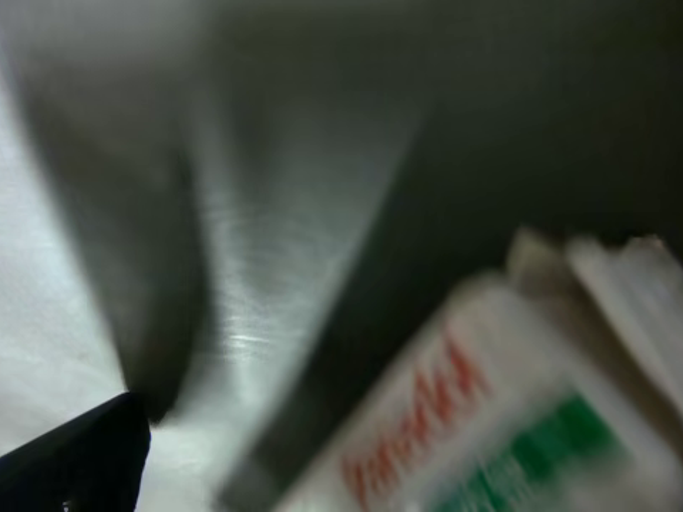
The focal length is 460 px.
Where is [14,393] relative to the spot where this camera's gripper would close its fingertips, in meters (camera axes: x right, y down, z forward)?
(-0.071, -0.005, 0.003)

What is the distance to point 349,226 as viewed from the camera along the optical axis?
0.233 feet

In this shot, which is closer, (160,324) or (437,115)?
(437,115)

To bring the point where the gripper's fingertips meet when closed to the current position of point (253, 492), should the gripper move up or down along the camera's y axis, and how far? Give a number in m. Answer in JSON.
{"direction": "down", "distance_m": 0.024}

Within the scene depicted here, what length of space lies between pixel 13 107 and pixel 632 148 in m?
0.09

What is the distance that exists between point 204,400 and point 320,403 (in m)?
0.02

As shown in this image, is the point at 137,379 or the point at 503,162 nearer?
the point at 503,162

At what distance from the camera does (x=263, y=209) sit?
7.0cm

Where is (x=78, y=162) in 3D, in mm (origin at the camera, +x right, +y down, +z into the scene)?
(-38, -13, 68)

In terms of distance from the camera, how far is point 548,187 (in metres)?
0.07

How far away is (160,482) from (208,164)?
0.09 metres

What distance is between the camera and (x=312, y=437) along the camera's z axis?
99 millimetres

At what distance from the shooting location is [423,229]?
7.0cm

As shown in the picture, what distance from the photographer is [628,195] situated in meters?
0.06

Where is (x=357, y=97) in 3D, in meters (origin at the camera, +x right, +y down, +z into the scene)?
(0.002, -0.021, 0.061)

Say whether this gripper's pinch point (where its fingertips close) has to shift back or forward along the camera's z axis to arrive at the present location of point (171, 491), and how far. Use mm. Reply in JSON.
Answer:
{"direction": "forward", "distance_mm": 19}

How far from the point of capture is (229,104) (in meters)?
0.06

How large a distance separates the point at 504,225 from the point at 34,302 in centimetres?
8.1

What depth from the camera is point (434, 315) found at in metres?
0.08

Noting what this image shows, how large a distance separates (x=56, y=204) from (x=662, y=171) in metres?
0.09

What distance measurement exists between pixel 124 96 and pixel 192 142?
0.01 metres

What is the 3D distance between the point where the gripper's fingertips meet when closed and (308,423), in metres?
0.01

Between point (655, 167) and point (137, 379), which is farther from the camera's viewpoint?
point (137, 379)

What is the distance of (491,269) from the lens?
0.07 m

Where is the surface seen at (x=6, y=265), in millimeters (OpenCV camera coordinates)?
(-56, 2, 80)
